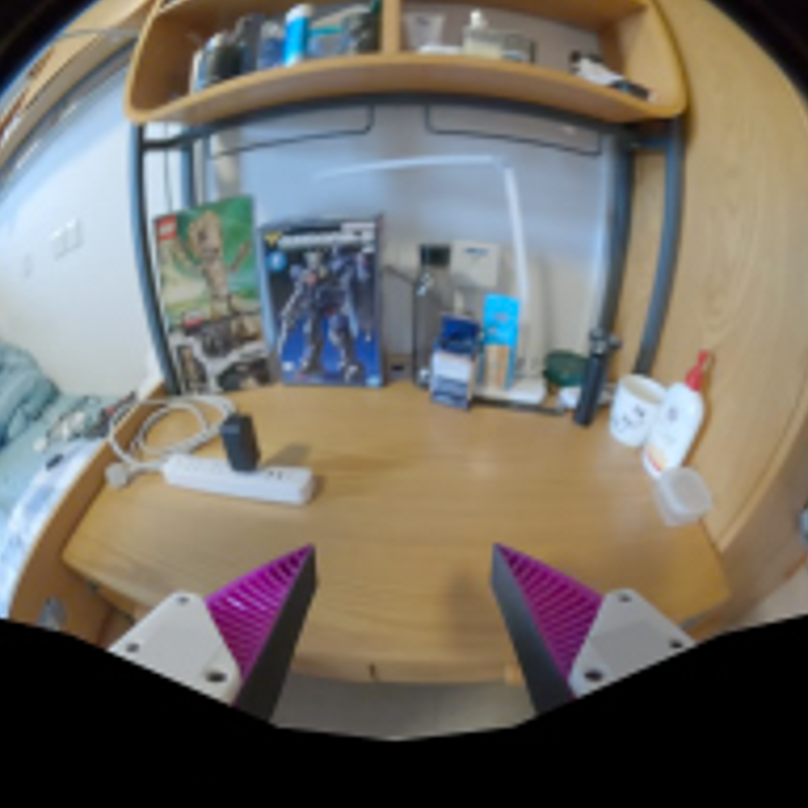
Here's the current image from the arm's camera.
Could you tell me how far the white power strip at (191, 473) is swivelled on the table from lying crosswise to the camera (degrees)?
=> ~4°.
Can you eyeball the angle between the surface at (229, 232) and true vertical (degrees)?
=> ~6°.
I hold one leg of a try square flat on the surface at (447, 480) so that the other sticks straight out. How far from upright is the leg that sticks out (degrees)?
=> ~0°.
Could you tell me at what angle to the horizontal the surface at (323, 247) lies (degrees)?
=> ~87°.
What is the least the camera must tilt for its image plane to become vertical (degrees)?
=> ~33°.
